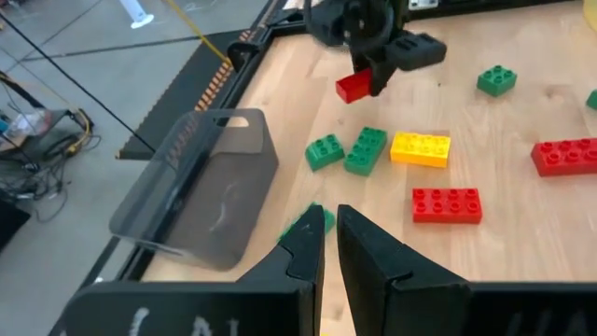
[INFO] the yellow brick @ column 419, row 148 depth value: 14.0 inches
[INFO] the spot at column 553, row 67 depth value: 15.7 inches
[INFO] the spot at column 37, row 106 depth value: 87.5 inches
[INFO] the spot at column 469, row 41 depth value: 18.8 inches
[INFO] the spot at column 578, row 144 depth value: 12.0 inches
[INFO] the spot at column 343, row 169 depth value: 15.4 inches
